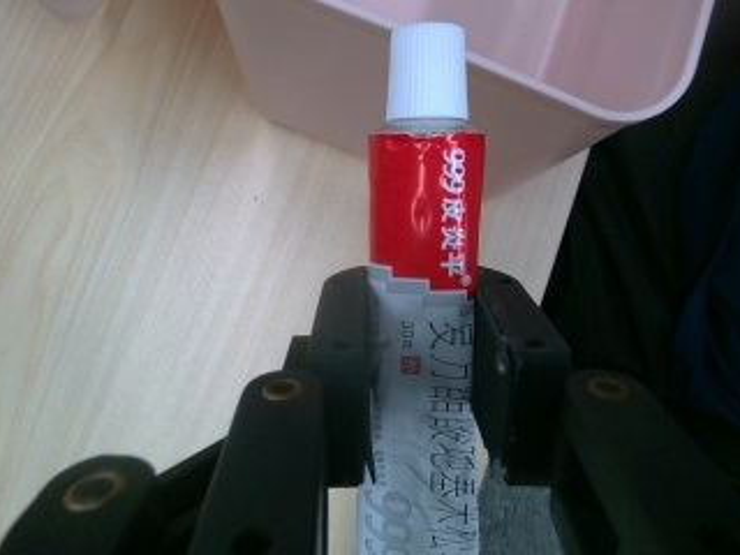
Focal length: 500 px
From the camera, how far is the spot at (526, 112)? 0.156 m.
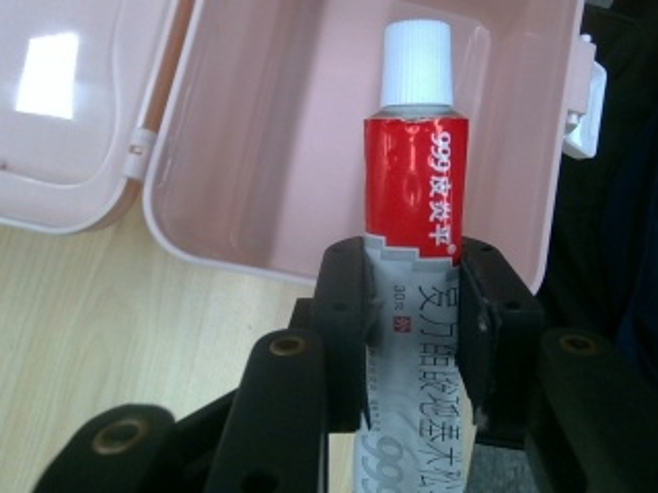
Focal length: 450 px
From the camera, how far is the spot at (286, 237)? 0.299 m.
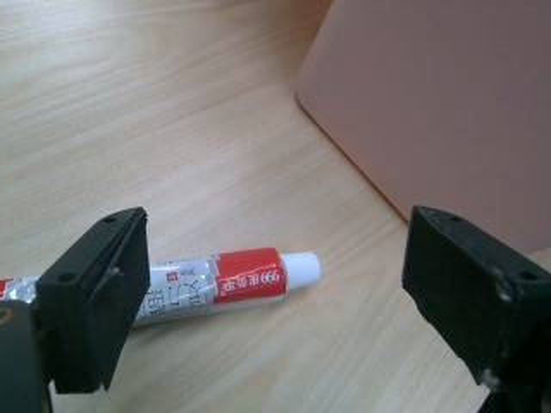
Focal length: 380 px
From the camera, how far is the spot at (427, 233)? 0.092 m.
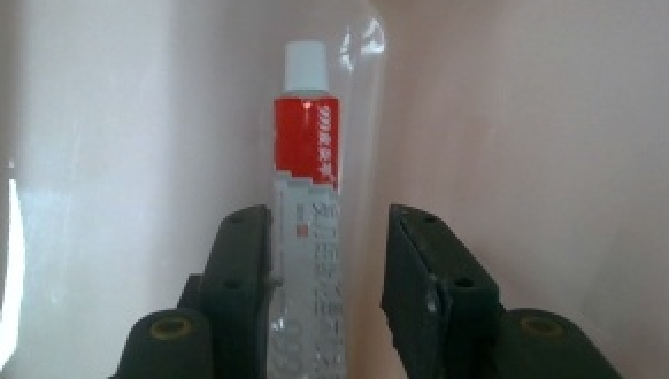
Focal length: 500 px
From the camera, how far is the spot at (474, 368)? 0.077 m.
